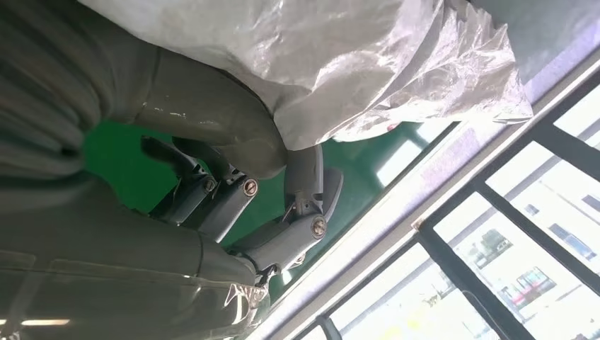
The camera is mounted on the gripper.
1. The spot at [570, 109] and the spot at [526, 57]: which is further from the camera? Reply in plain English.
The spot at [570, 109] is more distant.
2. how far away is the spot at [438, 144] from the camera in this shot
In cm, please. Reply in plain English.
I'd estimate 65.7 cm.
